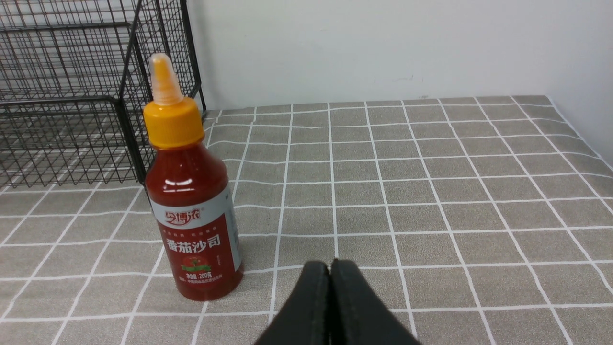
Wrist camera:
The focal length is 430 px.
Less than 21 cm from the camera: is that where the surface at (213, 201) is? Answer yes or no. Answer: no
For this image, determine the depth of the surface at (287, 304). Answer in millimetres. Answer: 91 mm
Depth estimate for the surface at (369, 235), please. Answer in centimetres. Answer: 37.8 cm
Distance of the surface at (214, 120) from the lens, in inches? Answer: 22.2 in
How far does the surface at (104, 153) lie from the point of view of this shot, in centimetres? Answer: 50.2 cm
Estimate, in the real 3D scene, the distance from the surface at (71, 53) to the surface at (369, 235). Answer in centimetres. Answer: 44.6 cm
